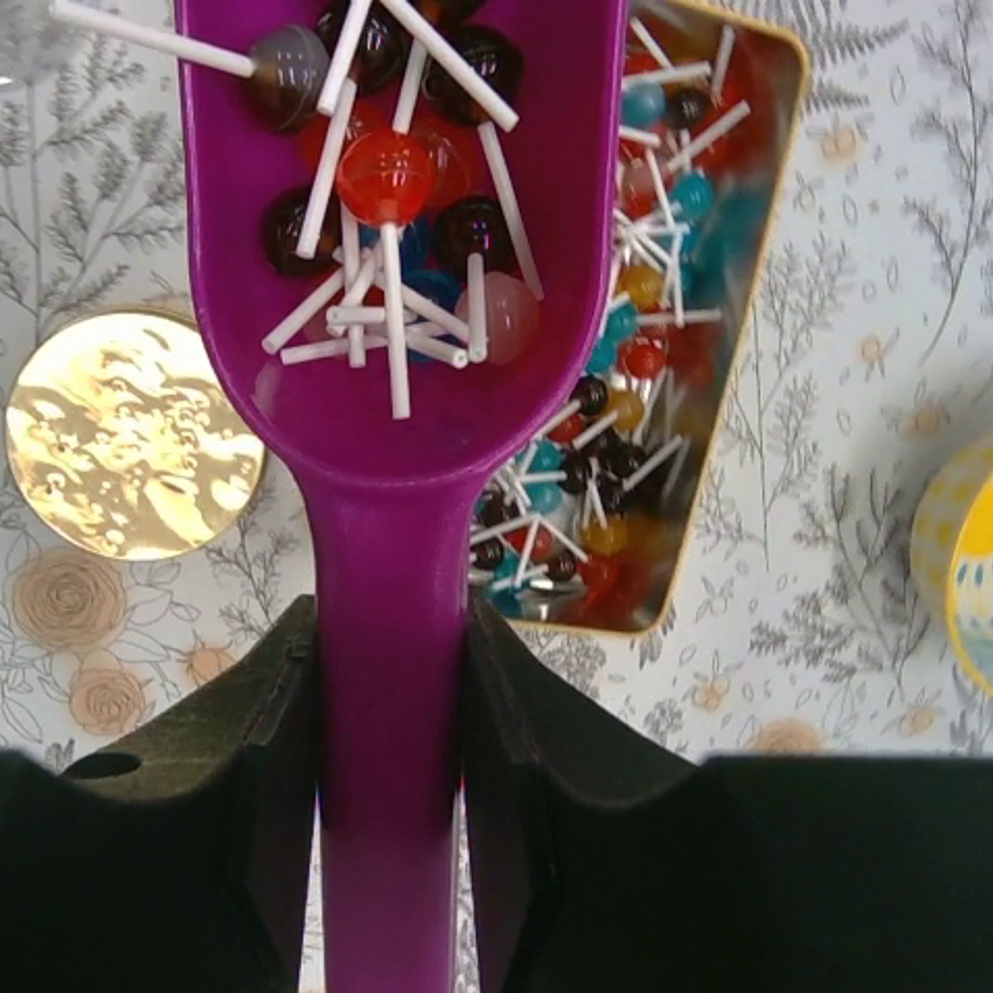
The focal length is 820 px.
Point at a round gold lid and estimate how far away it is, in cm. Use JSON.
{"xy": [136, 458], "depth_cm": 26.6}
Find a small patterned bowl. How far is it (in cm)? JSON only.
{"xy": [989, 545], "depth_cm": 33.8}
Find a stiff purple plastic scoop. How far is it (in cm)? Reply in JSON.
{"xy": [389, 487], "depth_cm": 10.8}
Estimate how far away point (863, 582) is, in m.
0.344
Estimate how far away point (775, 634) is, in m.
0.342
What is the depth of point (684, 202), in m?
0.271
